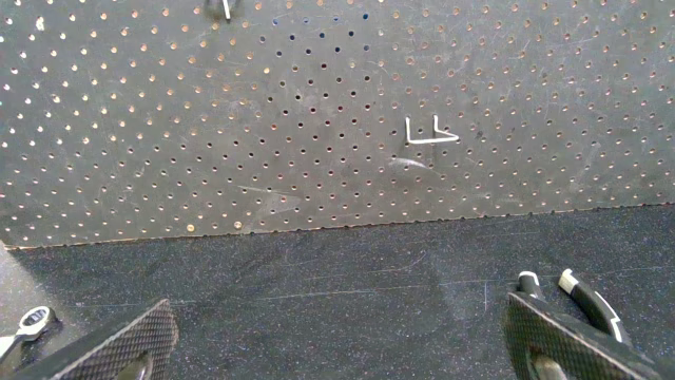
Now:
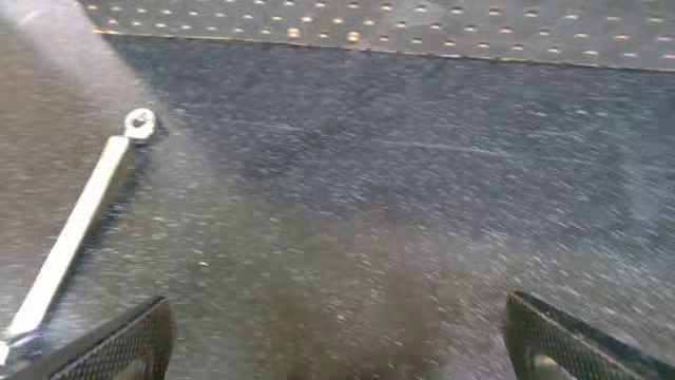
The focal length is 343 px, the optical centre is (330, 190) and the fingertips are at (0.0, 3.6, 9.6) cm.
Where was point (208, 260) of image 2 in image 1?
out of view
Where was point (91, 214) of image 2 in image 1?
out of view
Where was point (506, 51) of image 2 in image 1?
[351, 220]
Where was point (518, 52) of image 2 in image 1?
[358, 219]
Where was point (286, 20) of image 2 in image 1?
[183, 219]
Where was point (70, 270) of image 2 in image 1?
out of view
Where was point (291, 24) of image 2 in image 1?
[188, 222]
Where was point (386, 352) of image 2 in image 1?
out of view
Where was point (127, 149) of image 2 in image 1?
[12, 347]
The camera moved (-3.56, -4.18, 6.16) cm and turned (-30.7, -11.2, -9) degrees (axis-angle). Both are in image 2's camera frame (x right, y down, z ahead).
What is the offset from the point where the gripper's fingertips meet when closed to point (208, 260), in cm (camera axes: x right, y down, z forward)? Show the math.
Match in image 1: out of view, so can't triangulate
Depth ≈ 20.9 cm
Right of the camera = (x - centre x) × depth / focal length = (208 - 330) × 20.9 / 343 = -7.4 cm
Down from the camera = (y - centre y) × depth / focal length = (260 - 190) × 20.9 / 343 = 4.3 cm
From the fingertips = (right, down, depth) - fingertips = (-7.4, 4.3, 20.9) - (0.0, 3.6, 9.6) = (-7.4, 0.7, 11.3) cm
If I closed now, would that point be between the fingertips? no
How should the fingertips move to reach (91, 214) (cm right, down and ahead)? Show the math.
Match in image 1: out of view, so can't triangulate
Depth ≈ 22.6 cm
Right of the camera ≈ -15.9 cm
Down from the camera ≈ 1.5 cm
From the fingertips = (right, down, depth) - fingertips = (-15.9, 1.5, 22.6) - (0.0, 3.6, 9.6) = (-15.9, -2.1, 13.0) cm
If I closed now, would that point be between the fingertips? no
